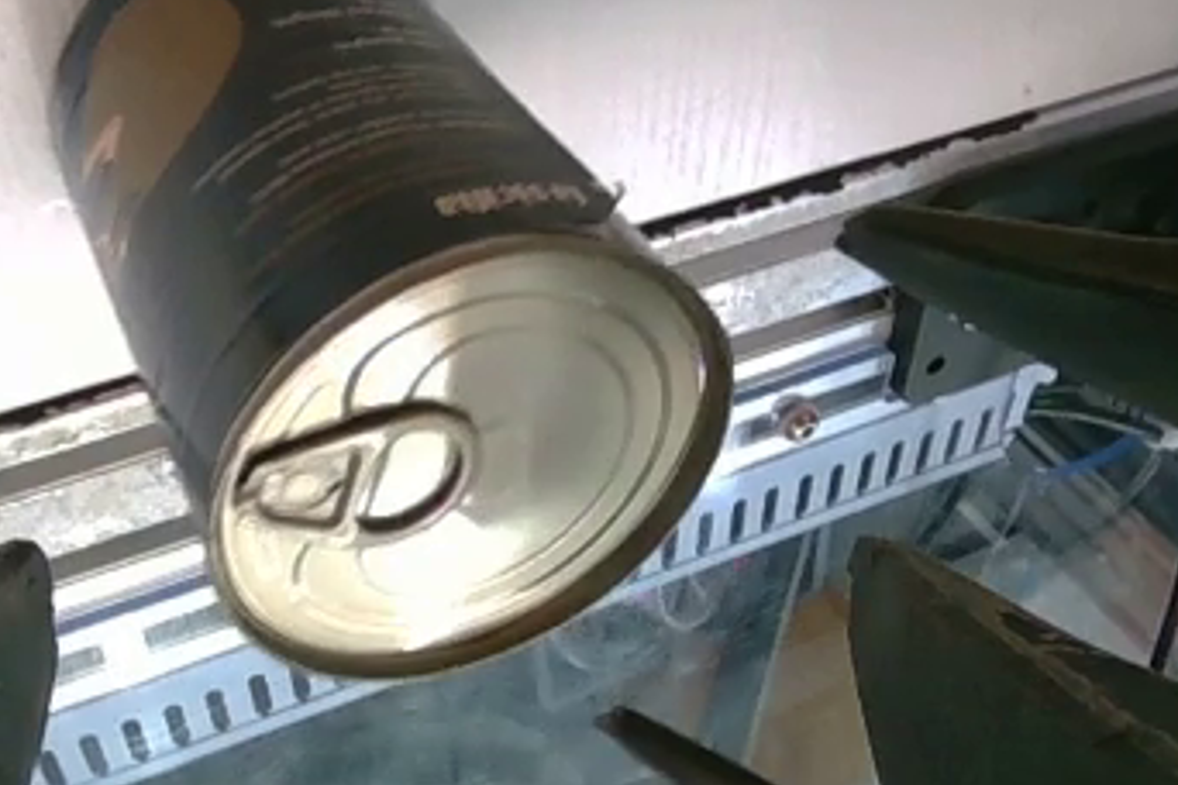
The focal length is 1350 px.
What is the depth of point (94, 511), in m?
0.295
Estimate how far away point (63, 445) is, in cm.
28.1
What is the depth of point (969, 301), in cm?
19.0
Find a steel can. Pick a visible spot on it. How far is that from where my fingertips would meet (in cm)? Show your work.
Where the fingertips would meet: pixel (448, 576), depth ≈ 14.9 cm
Steel can: pixel (439, 390), depth ≈ 16.6 cm
Forward = object depth − fingertip depth = 16.6 − 14.9 = 1.7 cm
Right of the fingertips ≈ -0.1 cm
Down from the fingertips ≈ -2.1 cm
Distance = √(forward² + right² + down²) = √(1.7² + (-0.1)² + (-2.1)²) = 2.7 cm
